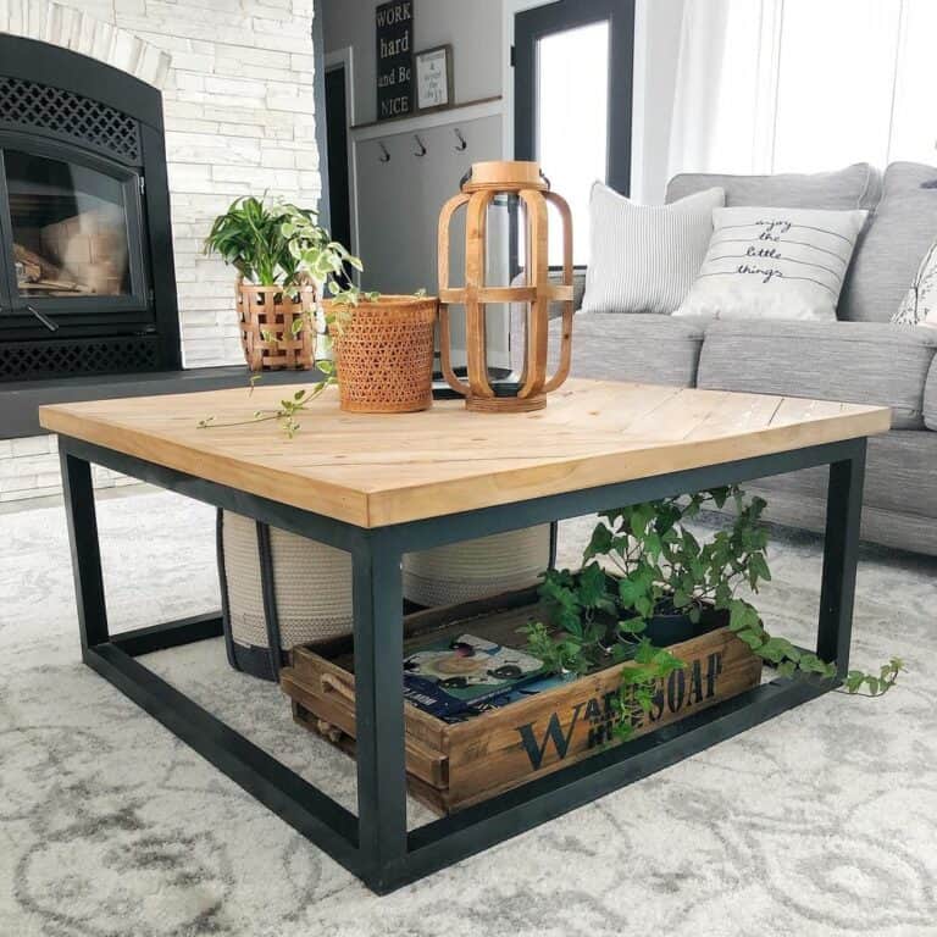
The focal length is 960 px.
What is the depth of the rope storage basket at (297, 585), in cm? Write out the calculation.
Endpoints: (271, 527), (271, 680)
True size ≈ 22.7 cm
Size in the image = 680 - 527 = 153 px
Depth = focal length × true size / size in the image = 960 × 22.7 / 153 = 142.4 cm
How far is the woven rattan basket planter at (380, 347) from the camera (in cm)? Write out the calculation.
Endpoints: (379, 294), (379, 414)
True size ≈ 15.9 cm
Size in the image = 414 - 294 = 120 px
Depth = focal length × true size / size in the image = 960 × 15.9 / 120 = 127.2 cm
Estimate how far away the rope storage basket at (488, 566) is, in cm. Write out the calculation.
Endpoints: (403, 585), (553, 552)
True size ≈ 25.3 cm
Size in the image = √((553 - 403)² + (585 - 552)²) = 154 px
Depth = focal length × true size / size in the image = 960 × 25.3 / 154 = 157.7 cm
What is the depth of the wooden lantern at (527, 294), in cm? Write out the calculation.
Endpoints: (503, 160), (503, 412)
True size ≈ 32.7 cm
Size in the image = 412 - 160 = 252 px
Depth = focal length × true size / size in the image = 960 × 32.7 / 252 = 124.6 cm
